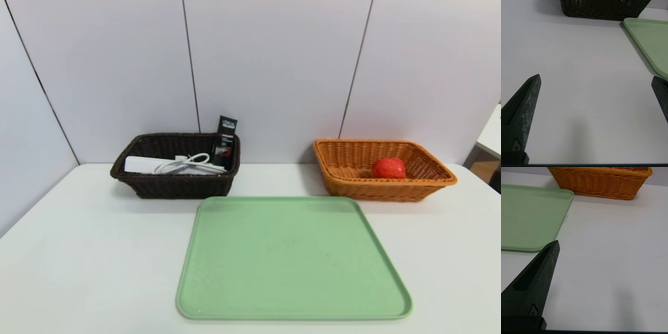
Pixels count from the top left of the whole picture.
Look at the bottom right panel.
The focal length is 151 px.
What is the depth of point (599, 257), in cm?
26.5
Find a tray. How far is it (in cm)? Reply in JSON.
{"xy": [504, 213], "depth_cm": 34.1}
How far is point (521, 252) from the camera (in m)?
0.259
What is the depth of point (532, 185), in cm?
48.3
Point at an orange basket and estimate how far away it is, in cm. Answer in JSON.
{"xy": [602, 181], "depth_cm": 40.9}
